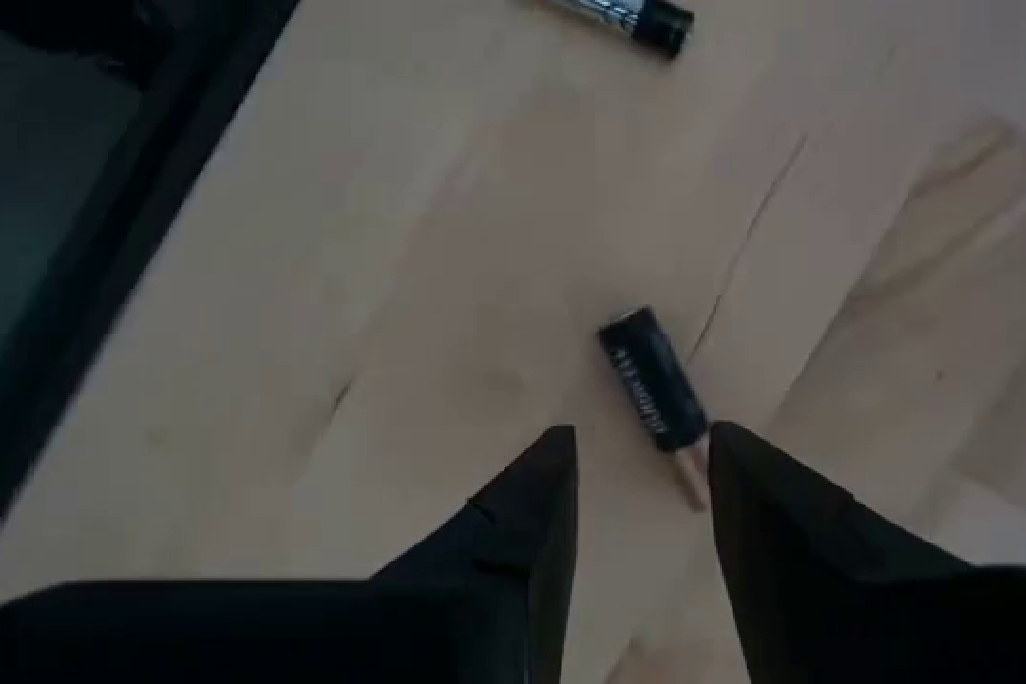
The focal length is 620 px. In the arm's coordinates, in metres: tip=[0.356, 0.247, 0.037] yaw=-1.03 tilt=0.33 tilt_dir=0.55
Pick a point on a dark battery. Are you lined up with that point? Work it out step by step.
Dark battery: at (633, 341)
Going straight down, the gripper lands at: (612, 417)
Gap right in the image ≈ 0.005 m
Gap up in the image ≈ 0.019 m
Image right, in the arm's axes = (cos(yaw), sin(yaw)) = (cos(-1.03), sin(-1.03)) = (0.515, -0.857)
Image up, in the arm's axes = (-sin(yaw), cos(yaw)) = (0.857, 0.515)
Move = gap right × image right + gap up × image up = 0.005 × (0.515, -0.857) + 0.019 × (0.857, 0.515) = (0.019, 0.006) m
Target = tip + move = (0.356, 0.247) + (0.019, 0.006) = (0.375, 0.253) m
Distance to move = √(0.019² + 0.006²) = 0.01992 m
Lined up (within 0.02 m)? 0.01992 < 0.02, so yes
